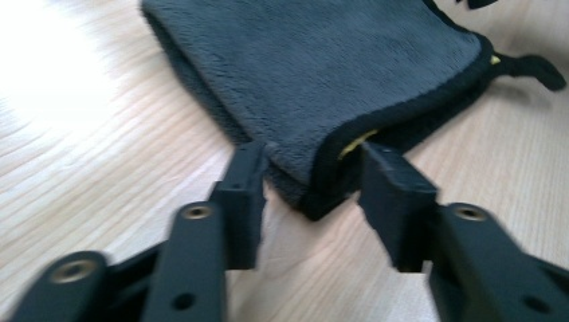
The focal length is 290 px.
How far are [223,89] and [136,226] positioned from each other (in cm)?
7.0

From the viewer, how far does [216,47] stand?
147mm

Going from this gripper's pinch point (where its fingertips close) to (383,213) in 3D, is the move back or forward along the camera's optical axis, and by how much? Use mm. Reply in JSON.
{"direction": "back", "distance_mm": 28}

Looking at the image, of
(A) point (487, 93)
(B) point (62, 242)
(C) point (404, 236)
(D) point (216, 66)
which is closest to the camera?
(C) point (404, 236)

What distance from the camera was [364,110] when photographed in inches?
5.97

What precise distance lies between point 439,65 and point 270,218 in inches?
5.63

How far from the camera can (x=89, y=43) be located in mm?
171

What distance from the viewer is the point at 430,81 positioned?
16.9cm

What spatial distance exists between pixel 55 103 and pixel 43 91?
0.011m

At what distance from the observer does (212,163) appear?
0.138 metres

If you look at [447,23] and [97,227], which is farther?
[447,23]

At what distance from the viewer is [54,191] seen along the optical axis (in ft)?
0.386

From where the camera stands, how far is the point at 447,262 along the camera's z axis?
2.59 inches

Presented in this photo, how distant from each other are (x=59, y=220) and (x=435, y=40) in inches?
9.12

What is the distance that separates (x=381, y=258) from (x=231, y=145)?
8.7 centimetres

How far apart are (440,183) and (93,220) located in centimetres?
16.3

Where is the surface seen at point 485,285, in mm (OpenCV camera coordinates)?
(35, 21, 50)

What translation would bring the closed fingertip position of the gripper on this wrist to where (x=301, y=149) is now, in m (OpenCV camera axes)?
(-0.003, -0.007, 0.014)

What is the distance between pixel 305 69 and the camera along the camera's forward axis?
0.162m

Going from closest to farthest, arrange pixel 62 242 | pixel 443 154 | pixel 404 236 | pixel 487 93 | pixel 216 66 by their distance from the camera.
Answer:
1. pixel 404 236
2. pixel 62 242
3. pixel 216 66
4. pixel 443 154
5. pixel 487 93

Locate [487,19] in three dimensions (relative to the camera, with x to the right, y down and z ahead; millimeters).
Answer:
(195, -137, 278)

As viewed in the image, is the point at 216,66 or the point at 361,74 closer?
the point at 216,66

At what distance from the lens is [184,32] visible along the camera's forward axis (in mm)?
145

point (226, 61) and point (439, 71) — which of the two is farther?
point (439, 71)

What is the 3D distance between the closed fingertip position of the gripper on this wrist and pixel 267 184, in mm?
30

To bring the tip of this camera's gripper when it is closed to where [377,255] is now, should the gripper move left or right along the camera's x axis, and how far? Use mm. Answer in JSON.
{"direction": "right", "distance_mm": 30}

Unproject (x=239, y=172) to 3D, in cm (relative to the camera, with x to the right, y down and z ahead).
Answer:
(-1.3, 0.3, 8.2)
